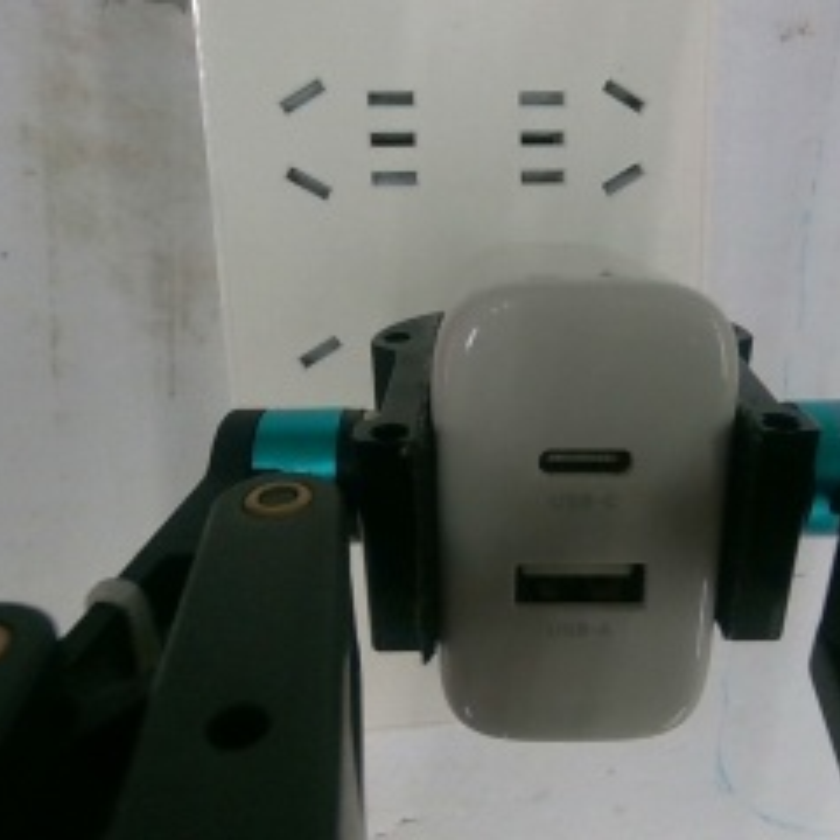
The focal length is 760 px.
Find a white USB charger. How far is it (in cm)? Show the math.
Position in the image: (582, 509)
Endpoints: (584, 281), (584, 740)
Span in pixels = 740 - 281 = 459 px
Actual span ~ 5.9 cm
Depth = focal length * actual span / span in pixels = 760 * 5.9 / 459 = 9.8 cm
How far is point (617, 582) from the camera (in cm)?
9.3
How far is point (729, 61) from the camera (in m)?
0.16
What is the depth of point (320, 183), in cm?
12.4
